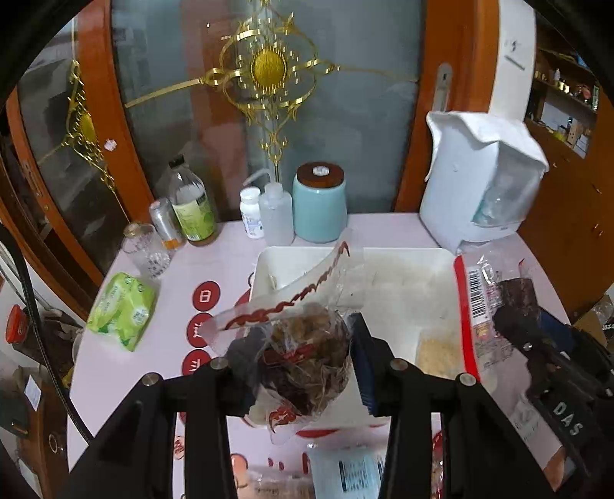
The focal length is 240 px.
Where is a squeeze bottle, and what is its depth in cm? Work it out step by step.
Position in the image: (274, 214)
Edge pixels: (260, 212), (291, 200)
Apparent size = sqrt((291 - 260)^2 + (212 - 200)^2) = 33 px
Actual size ≈ 6.1 cm
Depth = focal length * actual size / apparent size = 240 * 6.1 / 33 = 44.4 cm
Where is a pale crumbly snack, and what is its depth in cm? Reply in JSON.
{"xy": [437, 352], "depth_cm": 28.6}
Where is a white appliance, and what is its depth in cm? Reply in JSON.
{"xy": [479, 184], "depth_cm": 30.0}
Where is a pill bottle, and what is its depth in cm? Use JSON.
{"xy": [251, 210], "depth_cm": 42.9}
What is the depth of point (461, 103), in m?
0.339
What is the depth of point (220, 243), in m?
0.484
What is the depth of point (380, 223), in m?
0.522
